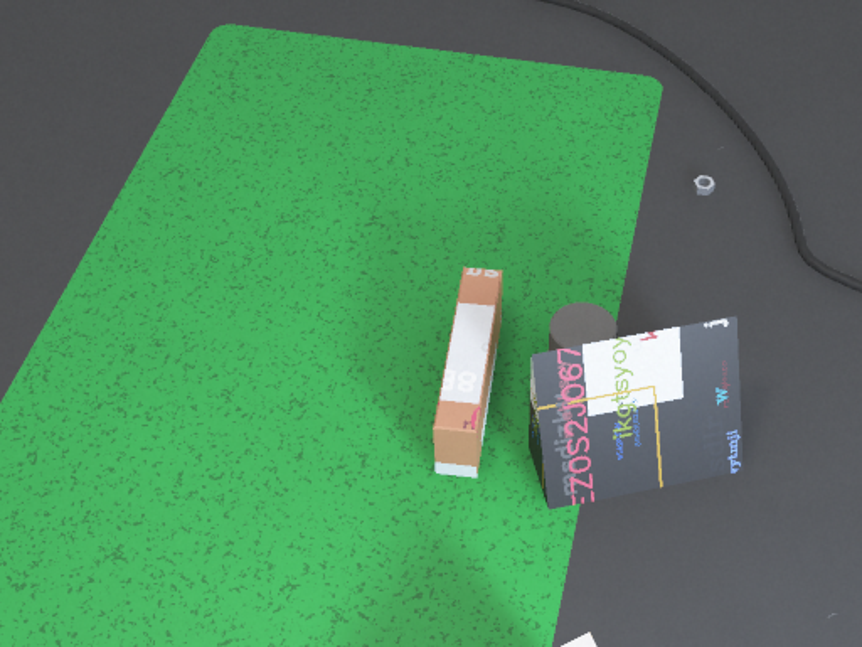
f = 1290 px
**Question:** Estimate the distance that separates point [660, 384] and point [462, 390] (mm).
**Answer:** 85

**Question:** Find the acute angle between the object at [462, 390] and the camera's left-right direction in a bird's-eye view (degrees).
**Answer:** 81

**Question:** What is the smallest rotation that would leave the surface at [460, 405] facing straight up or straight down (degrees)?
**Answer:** 0

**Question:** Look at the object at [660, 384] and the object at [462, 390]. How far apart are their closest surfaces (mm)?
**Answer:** 21

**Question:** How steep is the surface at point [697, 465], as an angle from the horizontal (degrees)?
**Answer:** 62

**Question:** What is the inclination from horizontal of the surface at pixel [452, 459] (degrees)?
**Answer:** 90

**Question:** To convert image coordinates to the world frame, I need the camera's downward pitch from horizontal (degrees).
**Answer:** 50

